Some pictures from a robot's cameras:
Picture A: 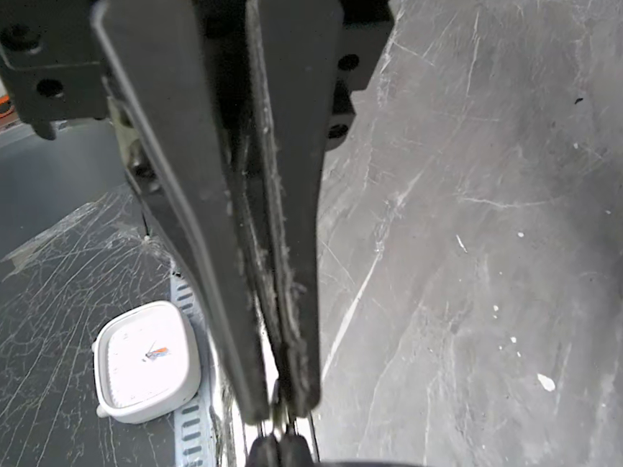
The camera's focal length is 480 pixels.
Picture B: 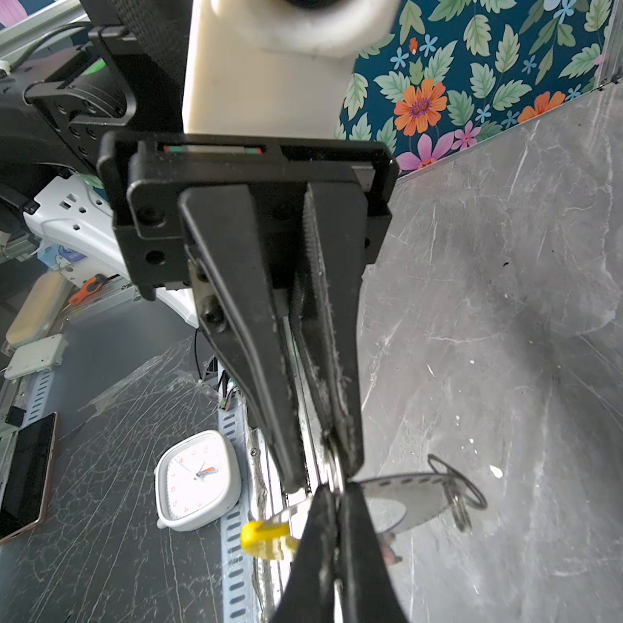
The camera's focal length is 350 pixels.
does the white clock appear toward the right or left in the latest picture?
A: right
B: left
B

